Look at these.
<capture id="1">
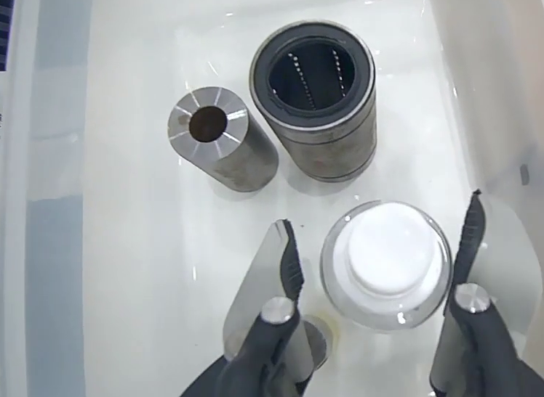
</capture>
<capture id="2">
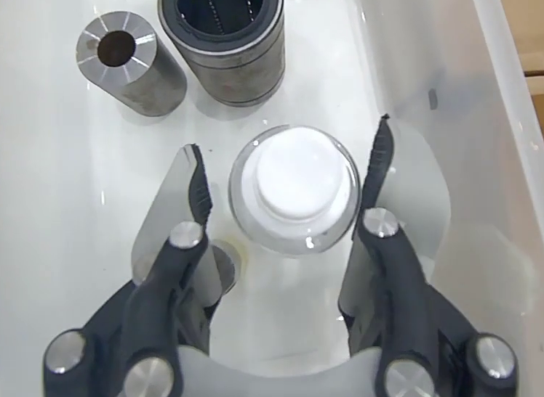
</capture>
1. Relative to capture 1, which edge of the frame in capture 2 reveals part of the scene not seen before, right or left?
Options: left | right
right
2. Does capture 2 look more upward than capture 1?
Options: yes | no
no
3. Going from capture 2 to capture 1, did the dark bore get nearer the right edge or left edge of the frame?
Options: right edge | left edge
right edge
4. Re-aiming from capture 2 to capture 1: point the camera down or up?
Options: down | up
up
